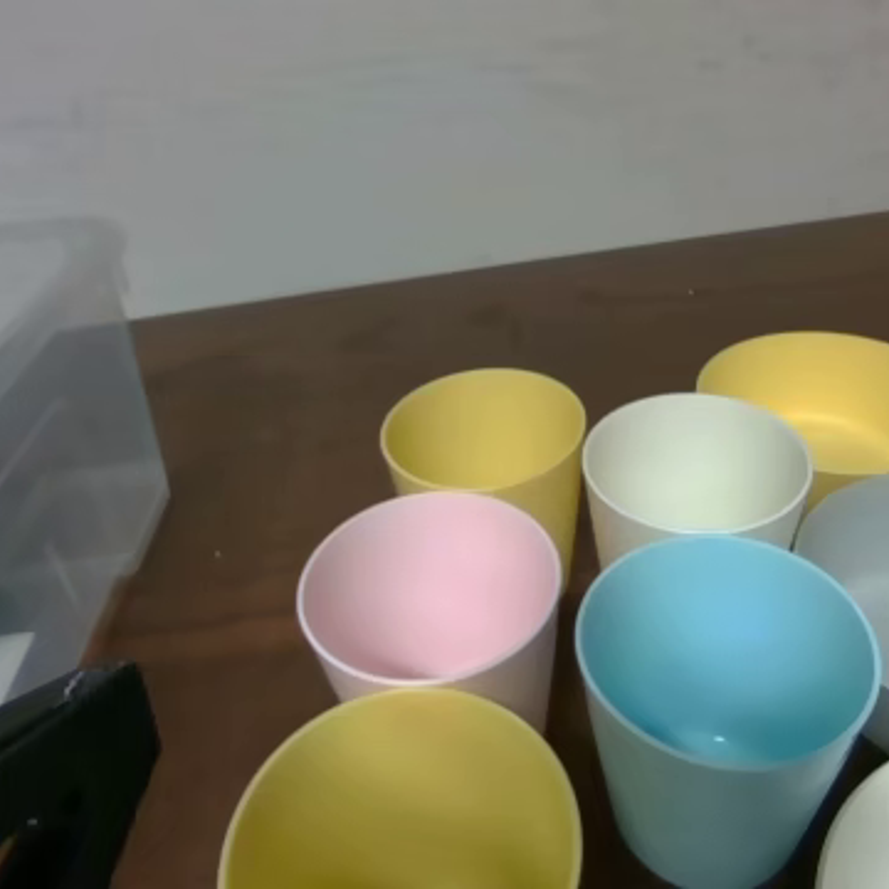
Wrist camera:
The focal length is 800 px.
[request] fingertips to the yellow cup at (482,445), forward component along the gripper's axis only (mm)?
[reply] About 232 millimetres.
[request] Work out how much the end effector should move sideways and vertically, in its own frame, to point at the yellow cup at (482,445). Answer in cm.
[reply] To center the yellow cup at (482,445) on the tool axis, the gripper moves 1.9 centimetres to the left and 7.0 centimetres down.
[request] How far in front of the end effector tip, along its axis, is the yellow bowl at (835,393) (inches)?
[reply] 12.5 inches or so.
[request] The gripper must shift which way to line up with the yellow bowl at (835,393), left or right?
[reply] Right, no doubt.
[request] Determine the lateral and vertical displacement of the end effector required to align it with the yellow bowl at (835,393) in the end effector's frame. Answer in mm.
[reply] Shift 159 millimetres to the right and 79 millimetres down.
